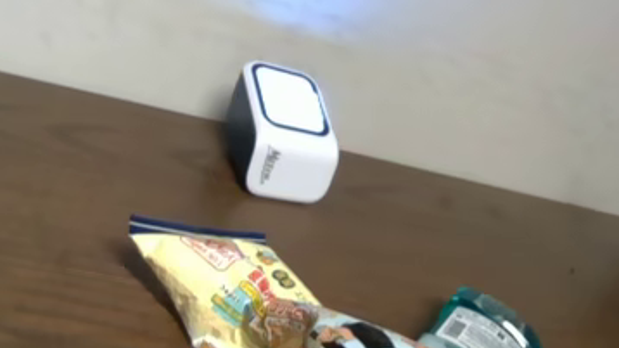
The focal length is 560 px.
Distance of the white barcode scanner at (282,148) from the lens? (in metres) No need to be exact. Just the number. 0.49
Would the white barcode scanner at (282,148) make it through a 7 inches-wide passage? yes
